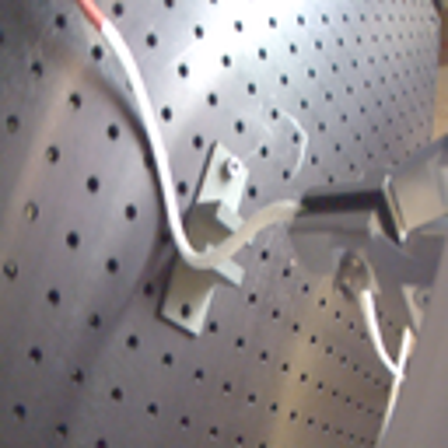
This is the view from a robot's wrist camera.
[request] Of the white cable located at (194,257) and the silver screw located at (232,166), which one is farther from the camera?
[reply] the silver screw
